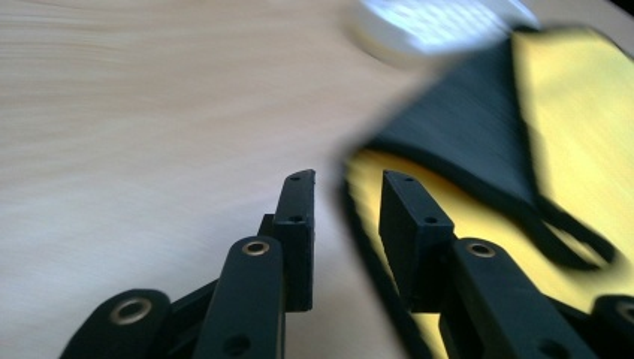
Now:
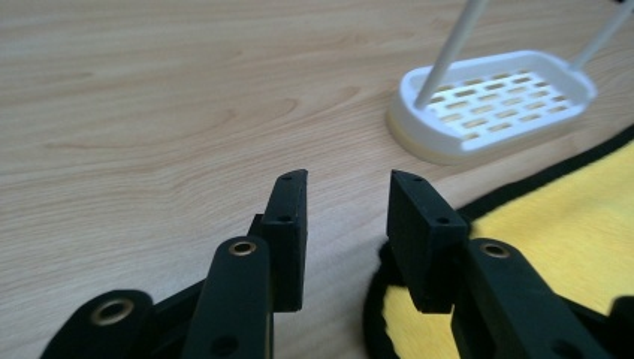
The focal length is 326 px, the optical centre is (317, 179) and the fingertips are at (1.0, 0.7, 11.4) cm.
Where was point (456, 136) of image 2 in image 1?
[405, 28]
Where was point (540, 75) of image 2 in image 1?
[481, 2]
